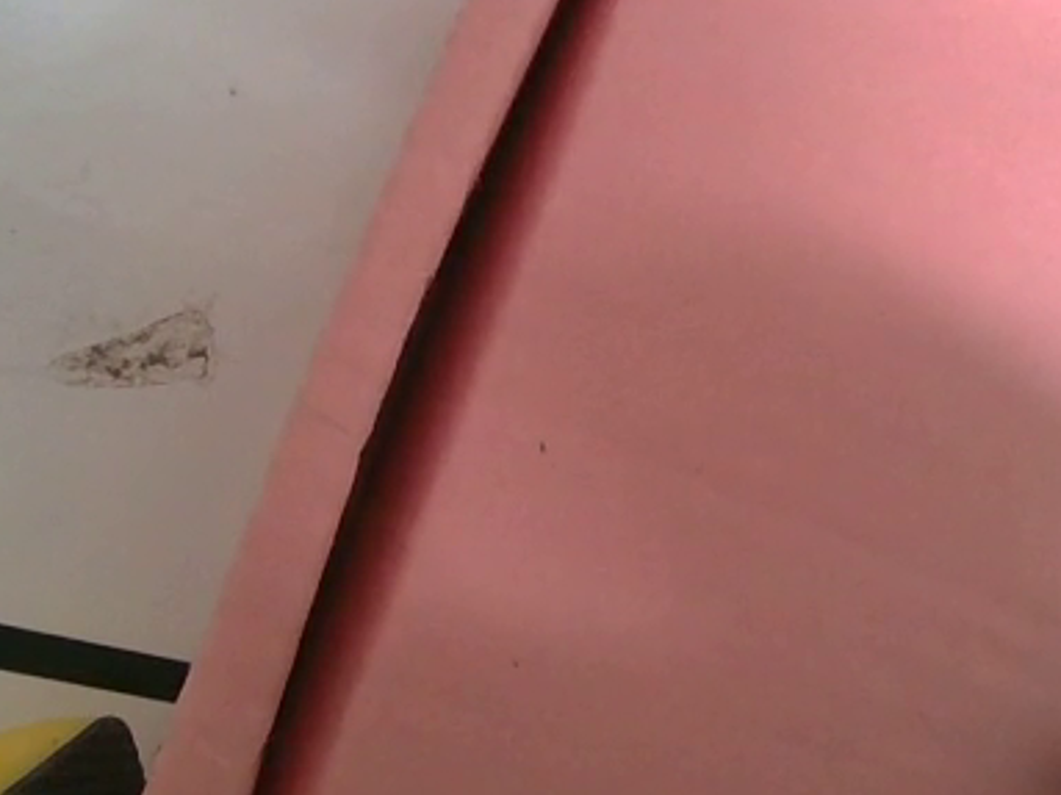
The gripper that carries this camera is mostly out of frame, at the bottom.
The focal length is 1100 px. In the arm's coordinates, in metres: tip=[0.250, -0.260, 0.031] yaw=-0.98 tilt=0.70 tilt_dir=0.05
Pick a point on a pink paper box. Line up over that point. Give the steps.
Pink paper box: at (840, 483)
Where the gripper would land: (628, 773)
Error right in the image ≈ 0.013 m
Error up in the image ≈ 0.024 m
Image right, in the arm's axes = (cos(yaw), sin(yaw)) = (cos(-0.98), sin(-0.98)) = (0.557, -0.830)
Image up, in the arm's axes = (-sin(yaw), cos(yaw)) = (0.830, 0.557)
Move = error right · image right + error up · image up = 0.013 · (0.557, -0.830) + 0.024 · (0.830, 0.557) = (0.027, 0.003) m
New position = tip + move = (0.250, -0.260) + (0.027, 0.003) = (0.277, -0.257) m
Length of the move = √(0.027² + 0.003²) = 0.027 m
Lined up before moving (within 0.02 m)? 0.027 ≥ 0.02, so no
